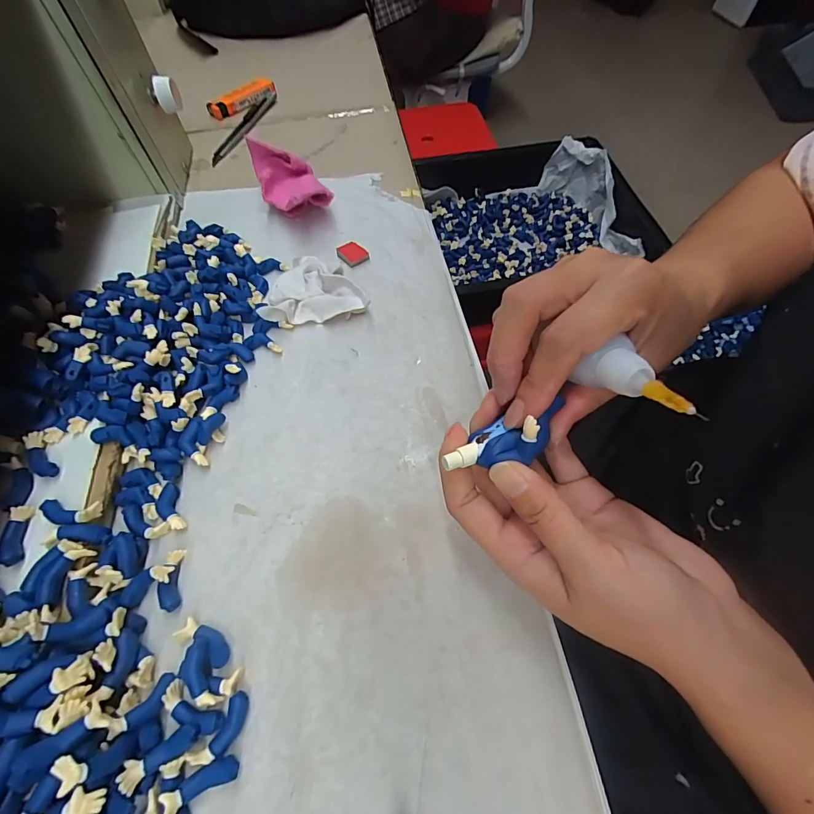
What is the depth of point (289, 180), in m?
0.338
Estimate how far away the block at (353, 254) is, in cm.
33.4
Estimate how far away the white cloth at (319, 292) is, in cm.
31.0
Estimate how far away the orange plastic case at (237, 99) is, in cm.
46.5
